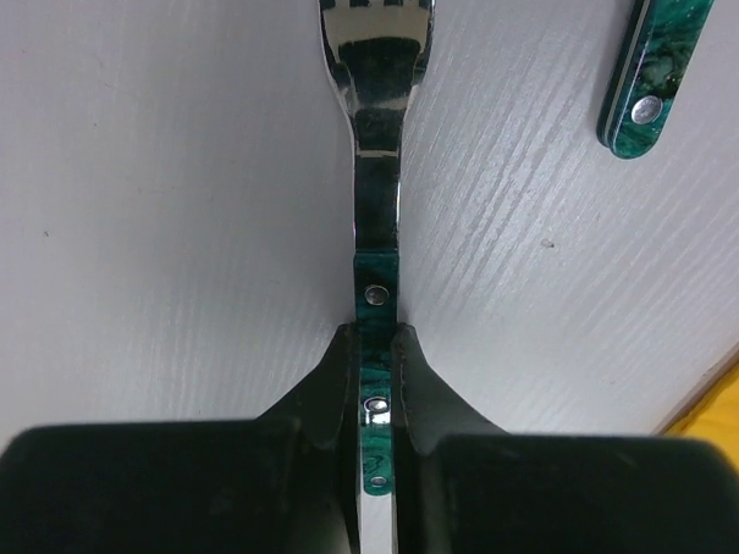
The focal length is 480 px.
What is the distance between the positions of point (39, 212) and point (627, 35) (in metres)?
0.148

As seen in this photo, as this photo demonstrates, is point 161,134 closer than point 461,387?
Yes

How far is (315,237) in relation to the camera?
0.130 metres

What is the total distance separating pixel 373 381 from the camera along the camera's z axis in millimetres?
98

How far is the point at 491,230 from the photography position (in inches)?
5.10

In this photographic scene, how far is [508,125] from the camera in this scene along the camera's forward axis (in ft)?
0.373

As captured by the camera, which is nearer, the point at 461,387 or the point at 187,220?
the point at 187,220

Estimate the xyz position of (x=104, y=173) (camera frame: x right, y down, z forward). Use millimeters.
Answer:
(-66, -26, 118)

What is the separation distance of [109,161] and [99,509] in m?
0.106

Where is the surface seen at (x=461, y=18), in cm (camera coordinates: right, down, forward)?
(2.0, -5.5, 10.1)

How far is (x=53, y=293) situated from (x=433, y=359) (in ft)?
0.381

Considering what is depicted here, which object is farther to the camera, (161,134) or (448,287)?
(448,287)

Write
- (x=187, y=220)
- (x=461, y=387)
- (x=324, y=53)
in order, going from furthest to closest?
(x=461, y=387) → (x=187, y=220) → (x=324, y=53)

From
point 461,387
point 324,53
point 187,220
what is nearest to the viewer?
point 324,53

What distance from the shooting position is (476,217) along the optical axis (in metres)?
0.127

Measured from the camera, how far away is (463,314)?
146 mm

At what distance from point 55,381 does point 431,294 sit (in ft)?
0.416

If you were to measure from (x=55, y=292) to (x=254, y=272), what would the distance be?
59mm

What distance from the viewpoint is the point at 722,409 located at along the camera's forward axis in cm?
17.1

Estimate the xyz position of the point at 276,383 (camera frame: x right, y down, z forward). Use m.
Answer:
(-0.031, 0.036, 0.161)

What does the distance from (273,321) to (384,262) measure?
0.043 meters

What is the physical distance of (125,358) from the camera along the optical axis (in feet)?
0.501

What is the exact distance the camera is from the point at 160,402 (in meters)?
0.164
